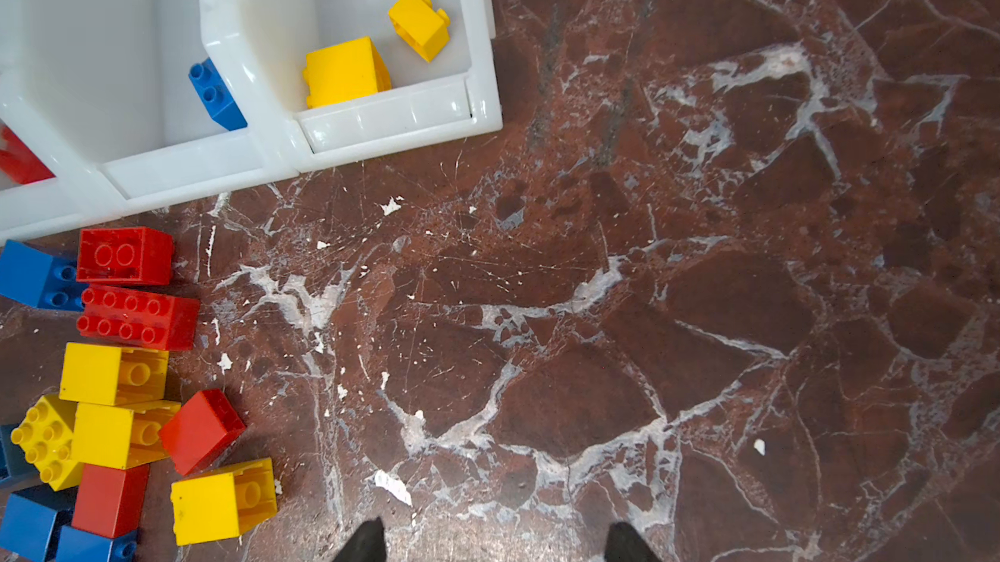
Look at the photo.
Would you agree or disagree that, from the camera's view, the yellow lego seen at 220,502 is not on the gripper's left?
disagree
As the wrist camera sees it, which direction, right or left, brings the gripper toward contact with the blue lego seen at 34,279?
left
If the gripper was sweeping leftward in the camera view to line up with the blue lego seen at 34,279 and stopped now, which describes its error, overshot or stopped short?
stopped short
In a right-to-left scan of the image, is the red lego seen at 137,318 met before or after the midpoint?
after
